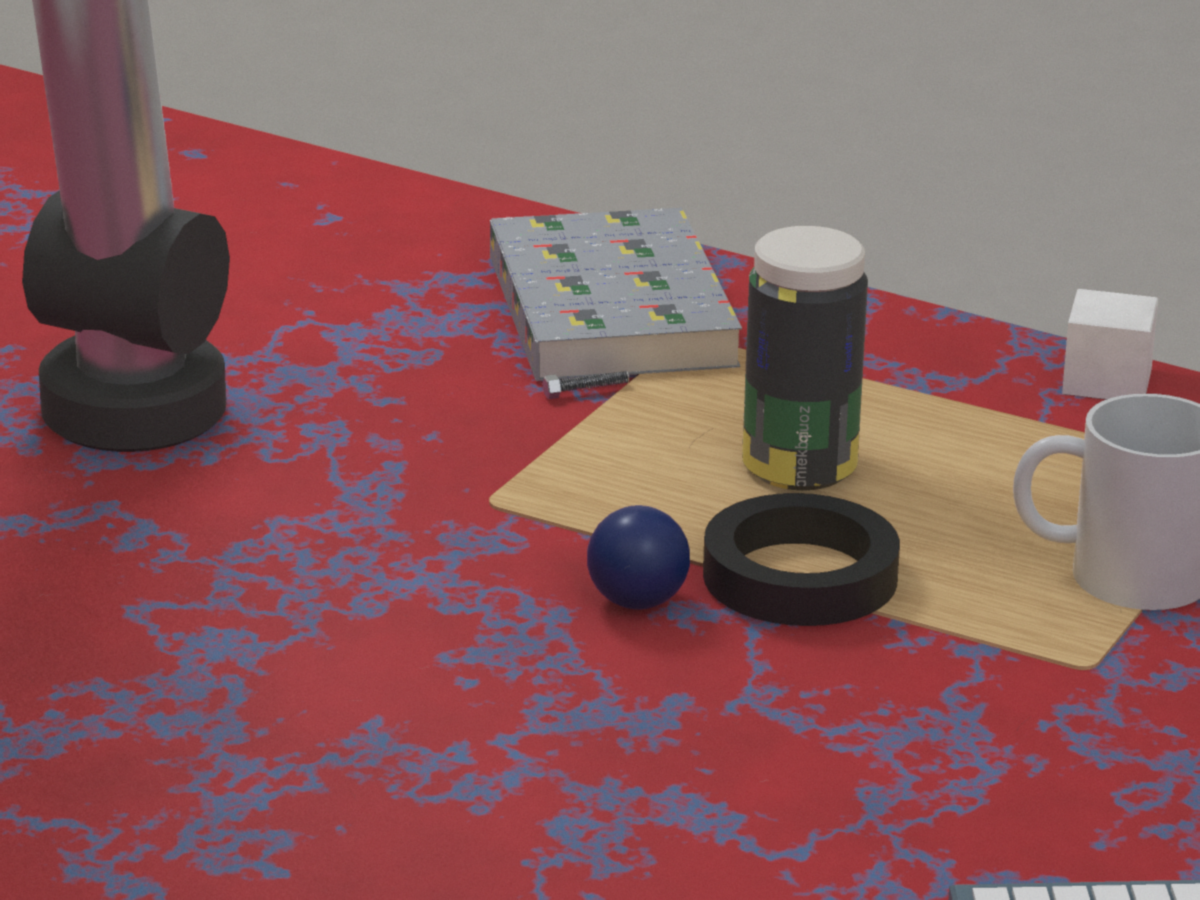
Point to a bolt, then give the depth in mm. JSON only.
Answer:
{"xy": [579, 383], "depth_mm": 2143}

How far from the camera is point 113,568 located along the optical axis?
195.1 cm

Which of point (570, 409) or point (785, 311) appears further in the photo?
point (570, 409)

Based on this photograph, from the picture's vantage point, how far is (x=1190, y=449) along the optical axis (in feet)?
6.393

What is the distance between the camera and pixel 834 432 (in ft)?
6.633

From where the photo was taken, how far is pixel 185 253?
204.4cm

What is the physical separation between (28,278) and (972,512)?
1.864ft

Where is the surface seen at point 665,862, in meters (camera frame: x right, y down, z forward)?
(0.032, 0.200, 1.702)

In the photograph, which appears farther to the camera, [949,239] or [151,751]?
[949,239]

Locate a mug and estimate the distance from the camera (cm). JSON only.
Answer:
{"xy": [1129, 501], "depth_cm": 189.7}

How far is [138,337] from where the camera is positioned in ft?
6.733

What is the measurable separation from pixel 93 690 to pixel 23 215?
62.9 cm

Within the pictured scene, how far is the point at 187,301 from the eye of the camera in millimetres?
2058

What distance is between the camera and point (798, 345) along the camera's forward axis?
1992 millimetres

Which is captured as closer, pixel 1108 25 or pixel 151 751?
pixel 151 751

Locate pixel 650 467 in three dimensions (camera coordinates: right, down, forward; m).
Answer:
(0.030, 0.010, 2.064)

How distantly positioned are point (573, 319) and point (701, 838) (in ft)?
1.760

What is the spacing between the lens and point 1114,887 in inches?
65.34

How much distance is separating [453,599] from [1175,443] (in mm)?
411
